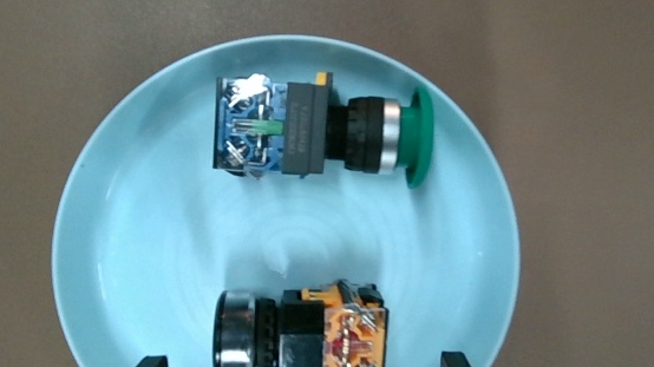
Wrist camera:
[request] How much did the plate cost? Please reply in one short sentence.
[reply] I can't tell what the plate cost from a photo.
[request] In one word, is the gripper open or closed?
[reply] Open
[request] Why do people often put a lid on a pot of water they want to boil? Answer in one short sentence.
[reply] A lid traps heat, so the water boils faster.
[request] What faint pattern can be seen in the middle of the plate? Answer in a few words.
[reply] Faint circular rings
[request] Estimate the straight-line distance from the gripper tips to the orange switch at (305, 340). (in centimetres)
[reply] 1.1 centimetres
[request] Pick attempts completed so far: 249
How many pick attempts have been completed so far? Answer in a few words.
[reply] 249 pick attempts
